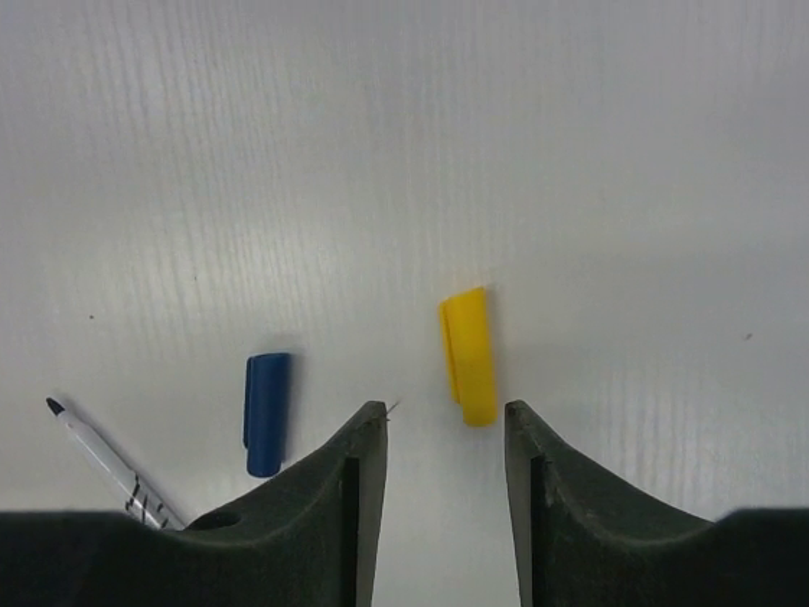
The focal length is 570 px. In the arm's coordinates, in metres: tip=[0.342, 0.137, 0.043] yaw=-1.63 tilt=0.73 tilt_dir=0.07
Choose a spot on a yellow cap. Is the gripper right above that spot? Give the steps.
Yellow cap: pixel (463, 313)
Where the gripper would land: (453, 394)
Offset right in the image ≈ 0.004 m
Offset up in the image ≈ 0.025 m
Image right, in the arm's axes = (cos(yaw), sin(yaw)) = (cos(-1.63), sin(-1.63)) = (-0.059, -0.998)
Image up, in the arm's axes = (-sin(yaw), cos(yaw)) = (0.998, -0.059)
Move = offset right × image right + offset up × image up = 0.004 × (-0.059, -0.998) + 0.025 × (0.998, -0.059) = (0.025, -0.005) m
Goal = tip + move = (0.342, 0.137) + (0.025, -0.005) = (0.367, 0.132) m
Distance to move = √(0.025² + (-0.005)²) = 0.025 m
Lined up (within 0.02 m)? 0.025 ≥ 0.02, so no
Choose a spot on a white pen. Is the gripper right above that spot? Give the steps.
White pen: pixel (146, 508)
Where the gripper would land: (453, 394)
Offset right in the image ≈ -0.105 m
Offset up in the image ≈ -0.041 m
Image right, in the arm's axes = (cos(yaw), sin(yaw)) = (cos(-1.63), sin(-1.63)) = (-0.059, -0.998)
Image up, in the arm's axes = (-sin(yaw), cos(yaw)) = (0.998, -0.059)
Move = offset right × image right + offset up × image up = -0.105 × (-0.059, -0.998) + (-0.041) × (0.998, -0.059) = (-0.035, 0.107) m
Goal = tip + move = (0.342, 0.137) + (-0.035, 0.107) = (0.307, 0.244) m
Distance to move = √((-0.035)² + 0.107²) = 0.113 m
Lined up (within 0.02 m)? 0.113 ≥ 0.02, so no
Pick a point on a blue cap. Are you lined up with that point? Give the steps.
Blue cap: pixel (268, 368)
Where the gripper would land: (453, 394)
Offset right in the image ≈ -0.056 m
Offset up in the image ≈ 0.008 m
Image right, in the arm's axes = (cos(yaw), sin(yaw)) = (cos(-1.63), sin(-1.63)) = (-0.059, -0.998)
Image up, in the arm's axes = (-sin(yaw), cos(yaw)) = (0.998, -0.059)
Move = offset right × image right + offset up × image up = -0.056 × (-0.059, -0.998) + 0.008 × (0.998, -0.059) = (0.011, 0.055) m
Goal = tip + move = (0.342, 0.137) + (0.011, 0.055) = (0.353, 0.192) m
Distance to move = √(0.011² + 0.055²) = 0.056 m
Lined up (within 0.02 m)? 0.056 ≥ 0.02, so no
